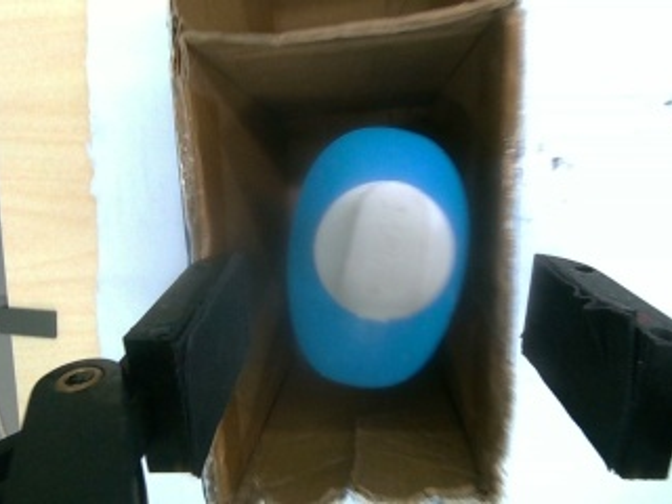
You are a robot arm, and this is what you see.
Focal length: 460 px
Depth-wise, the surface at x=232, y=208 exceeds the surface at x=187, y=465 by 10 cm.
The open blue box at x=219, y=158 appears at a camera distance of 16 cm.
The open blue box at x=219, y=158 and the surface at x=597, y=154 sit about 24 cm from each other.
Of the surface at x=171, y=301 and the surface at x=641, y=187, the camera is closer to the surface at x=171, y=301.
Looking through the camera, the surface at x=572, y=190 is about 29 cm away.
